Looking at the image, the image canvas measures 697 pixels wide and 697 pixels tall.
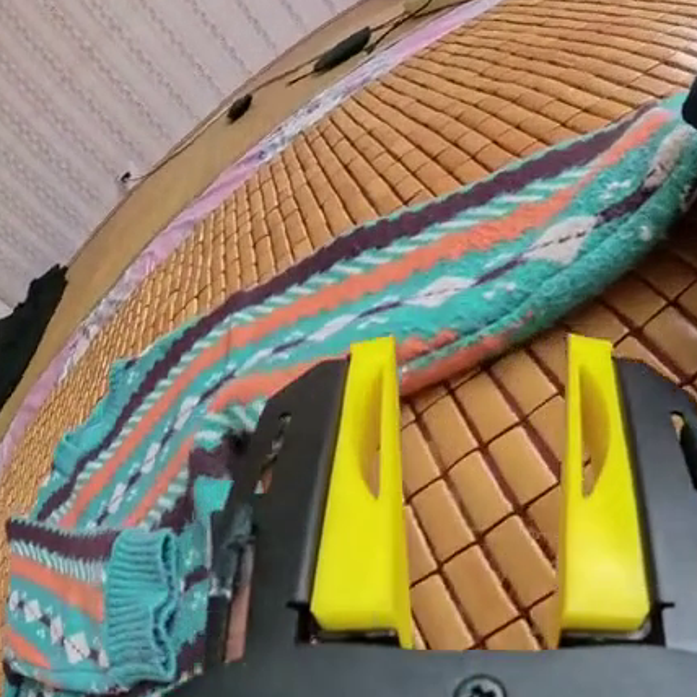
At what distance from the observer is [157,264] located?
79.9 centimetres

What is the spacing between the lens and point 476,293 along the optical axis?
0.797 feet

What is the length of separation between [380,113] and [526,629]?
0.568 metres

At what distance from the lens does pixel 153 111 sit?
5.043ft

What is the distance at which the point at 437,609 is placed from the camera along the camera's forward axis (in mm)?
190

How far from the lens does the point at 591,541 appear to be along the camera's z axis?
6.1 cm

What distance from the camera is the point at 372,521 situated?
74mm

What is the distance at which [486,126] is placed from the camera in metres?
0.374

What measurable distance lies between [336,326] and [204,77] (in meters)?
1.616

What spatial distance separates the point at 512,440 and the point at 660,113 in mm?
204

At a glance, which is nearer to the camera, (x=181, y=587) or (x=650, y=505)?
(x=650, y=505)

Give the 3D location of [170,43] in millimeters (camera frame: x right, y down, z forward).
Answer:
(-701, -1044, 1398)

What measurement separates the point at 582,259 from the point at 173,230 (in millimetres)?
813

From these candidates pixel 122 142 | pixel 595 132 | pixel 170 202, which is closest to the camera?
pixel 595 132

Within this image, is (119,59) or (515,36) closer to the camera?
(515,36)

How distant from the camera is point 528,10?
501 millimetres

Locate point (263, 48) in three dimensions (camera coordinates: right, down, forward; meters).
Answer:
(-0.371, -1.062, 1.473)

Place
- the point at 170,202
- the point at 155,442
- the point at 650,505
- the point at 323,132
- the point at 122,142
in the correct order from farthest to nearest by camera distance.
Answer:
the point at 122,142 > the point at 170,202 > the point at 323,132 > the point at 155,442 > the point at 650,505

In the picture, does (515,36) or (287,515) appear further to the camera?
(515,36)

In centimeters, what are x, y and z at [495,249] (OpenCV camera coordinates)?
(8.8, -6.1, 26.4)

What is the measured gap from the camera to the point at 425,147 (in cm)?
41.8

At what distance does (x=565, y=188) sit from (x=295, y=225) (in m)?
0.320

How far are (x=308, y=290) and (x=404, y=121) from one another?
0.253 meters
